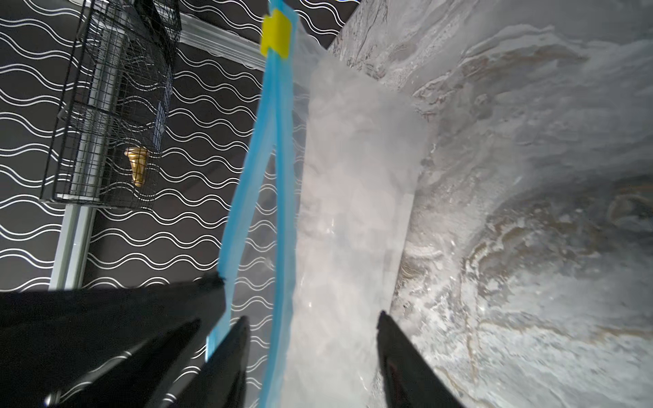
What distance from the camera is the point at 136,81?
45.5 centimetres

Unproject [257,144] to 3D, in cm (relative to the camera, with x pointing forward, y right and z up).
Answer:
(9.5, -2.4, 2.1)

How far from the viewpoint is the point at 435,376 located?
6.3cm

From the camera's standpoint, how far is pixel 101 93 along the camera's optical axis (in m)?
0.412

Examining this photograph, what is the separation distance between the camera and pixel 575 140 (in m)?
0.129

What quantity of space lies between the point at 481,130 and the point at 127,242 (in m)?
0.562

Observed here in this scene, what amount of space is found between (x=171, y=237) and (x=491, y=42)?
54.8 centimetres

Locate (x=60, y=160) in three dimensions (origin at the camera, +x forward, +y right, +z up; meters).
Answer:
(0.318, -0.355, 0.049)

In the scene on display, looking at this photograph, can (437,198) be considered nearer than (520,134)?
No

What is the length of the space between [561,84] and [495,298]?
0.131 meters

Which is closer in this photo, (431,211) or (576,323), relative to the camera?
(576,323)

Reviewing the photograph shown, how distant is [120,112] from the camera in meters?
0.437

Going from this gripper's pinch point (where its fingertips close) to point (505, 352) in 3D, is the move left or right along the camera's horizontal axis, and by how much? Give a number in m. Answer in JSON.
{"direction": "right", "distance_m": 0.123}

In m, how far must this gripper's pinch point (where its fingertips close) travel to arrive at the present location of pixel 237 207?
0.058

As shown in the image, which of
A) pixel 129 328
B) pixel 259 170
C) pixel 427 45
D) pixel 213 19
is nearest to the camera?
pixel 129 328

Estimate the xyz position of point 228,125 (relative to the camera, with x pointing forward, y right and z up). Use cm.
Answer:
(52.8, -20.1, 15.7)

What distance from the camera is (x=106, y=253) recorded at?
0.418 metres

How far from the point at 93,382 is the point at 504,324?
213mm

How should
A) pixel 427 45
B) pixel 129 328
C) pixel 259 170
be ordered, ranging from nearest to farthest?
pixel 129 328
pixel 259 170
pixel 427 45

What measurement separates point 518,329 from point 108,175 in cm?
59.4

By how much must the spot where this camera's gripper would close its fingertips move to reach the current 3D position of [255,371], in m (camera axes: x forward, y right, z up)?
(0.391, -0.125, -0.295)

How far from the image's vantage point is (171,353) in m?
0.092

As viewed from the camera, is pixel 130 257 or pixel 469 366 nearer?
pixel 469 366

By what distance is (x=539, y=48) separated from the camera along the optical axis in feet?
0.488

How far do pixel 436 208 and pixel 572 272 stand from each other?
90 millimetres

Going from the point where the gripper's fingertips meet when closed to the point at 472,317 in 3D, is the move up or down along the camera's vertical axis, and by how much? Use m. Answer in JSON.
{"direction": "down", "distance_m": 0.031}

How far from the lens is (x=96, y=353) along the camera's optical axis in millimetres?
63
